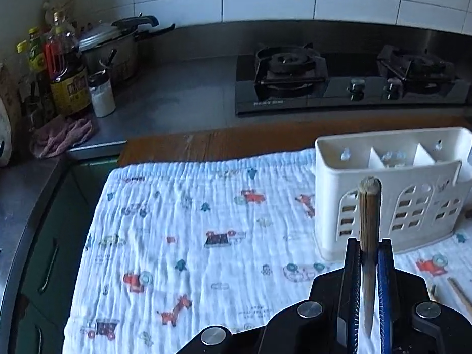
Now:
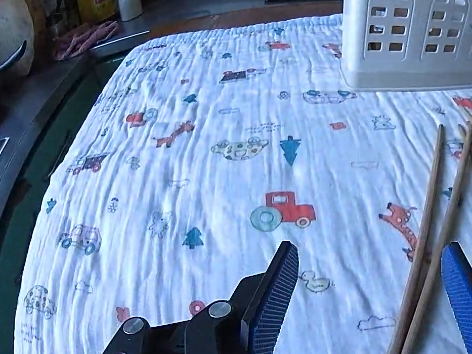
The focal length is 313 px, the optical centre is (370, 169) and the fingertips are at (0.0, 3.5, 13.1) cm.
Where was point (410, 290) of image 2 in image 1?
out of view
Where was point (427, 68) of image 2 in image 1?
[393, 240]
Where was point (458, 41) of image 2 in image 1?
[422, 217]
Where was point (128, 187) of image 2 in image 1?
out of view
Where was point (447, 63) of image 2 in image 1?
[412, 233]
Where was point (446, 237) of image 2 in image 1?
out of view
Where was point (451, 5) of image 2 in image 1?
[417, 194]
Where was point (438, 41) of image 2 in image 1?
[403, 221]
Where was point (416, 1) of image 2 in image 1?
[383, 196]
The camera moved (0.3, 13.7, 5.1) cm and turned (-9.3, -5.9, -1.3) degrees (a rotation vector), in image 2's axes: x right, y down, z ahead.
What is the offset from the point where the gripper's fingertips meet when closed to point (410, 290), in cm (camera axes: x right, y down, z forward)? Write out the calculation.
Same point in image 1: out of view, so can't triangulate
Estimated depth ≈ 17.9 cm
Right of the camera ≈ 2.5 cm
Down from the camera ≈ 7.3 cm
Offset = (right, down, depth) - fingertips = (2.5, 7.3, 17.9) - (0.0, 3.5, 13.1) = (2.5, 3.8, 4.8) cm
Would closing now pinch that exact spot? no
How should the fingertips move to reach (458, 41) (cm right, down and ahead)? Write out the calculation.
Same point in image 1: (422, 217)
Lens distortion: too large to triangulate
Estimated depth ≈ 30.9 cm
Right of the camera ≈ 9.5 cm
Down from the camera ≈ -13.9 cm
Offset = (right, down, depth) - fingertips = (9.5, -13.9, 30.9) - (0.0, 3.5, 13.1) = (9.5, -17.4, 17.8) cm
Would closing now pinch that exact spot? no
